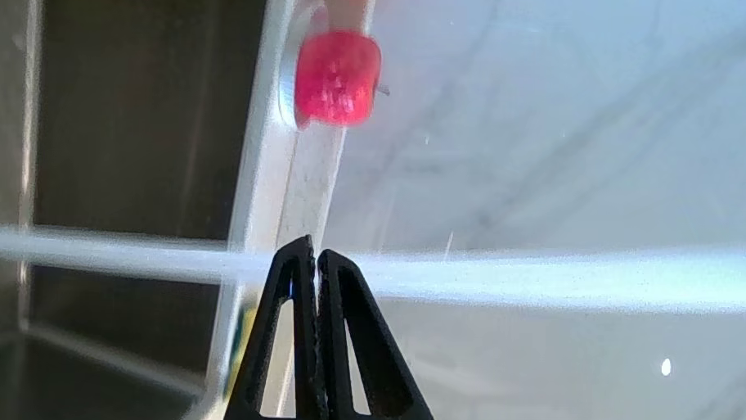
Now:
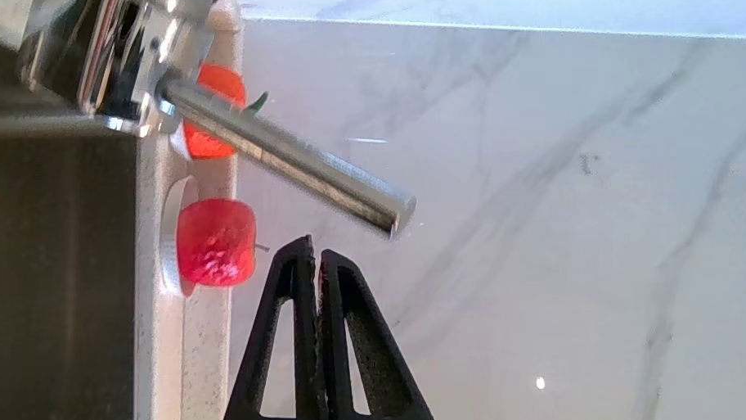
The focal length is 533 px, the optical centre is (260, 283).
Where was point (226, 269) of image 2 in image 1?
[343, 104]
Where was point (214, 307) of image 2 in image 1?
[324, 150]
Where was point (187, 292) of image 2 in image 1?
[300, 125]
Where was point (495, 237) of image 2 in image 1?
[647, 121]
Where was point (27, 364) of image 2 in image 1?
[144, 164]
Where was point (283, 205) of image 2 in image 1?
[414, 58]
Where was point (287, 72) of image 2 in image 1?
out of view
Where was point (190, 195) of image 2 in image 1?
[320, 25]
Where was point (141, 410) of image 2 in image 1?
[237, 224]
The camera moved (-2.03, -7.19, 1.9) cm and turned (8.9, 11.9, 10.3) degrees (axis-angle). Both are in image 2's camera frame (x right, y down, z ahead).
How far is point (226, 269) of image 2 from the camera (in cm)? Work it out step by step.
In image 1: (343, 104)
Lens distortion: small
Corrected for the turn = (343, 104) rotated by (-8.9, -11.9, -10.3) degrees = (206, 191)
Disparity in y = 191 - 269 = -78 px
Pixels from centre = 191 - 283 = -92 px
Depth = (focal length · move down - pixels from centre · move ahead) / disparity = (533 · (-7.19) - (-92) · 1.9) / (-78) = (-3832.27 - (-174.8)) / (-78) = -3657.47 / (-78) = 46.9 cm
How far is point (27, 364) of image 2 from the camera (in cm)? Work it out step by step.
In image 1: (144, 164)
Lens distortion: small
Corrected for the turn = (144, 164) rotated by (-8.9, -11.9, -10.3) degrees = (11, 277)
Disparity in y = 277 - 364 = -87 px
Pixels from centre = 277 - 283 = -6 px
Depth = (focal length · move down - pixels from centre · move ahead) / disparity = (533 · (-7.19) - (-6) · 1.9) / (-87) = (-3832.27 - (-11.4)) / (-87) = -3820.87 / (-87) = 43.9 cm
